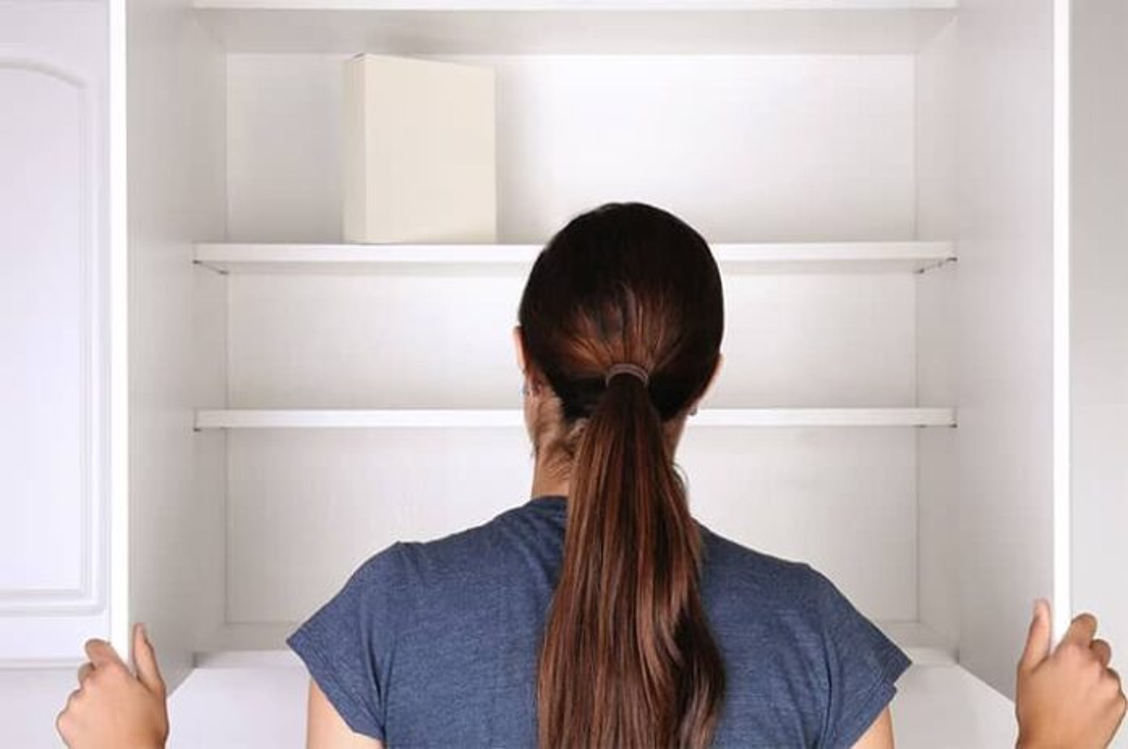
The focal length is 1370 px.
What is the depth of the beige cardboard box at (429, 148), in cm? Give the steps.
Opposite edges: (417, 58), (417, 244)
Physical size ≈ 23.6 cm
Size in the image = 244 − 58 = 186 px
Depth = focal length × physical size / size in the image = 1370 × 23.6 / 186 = 173.8 cm
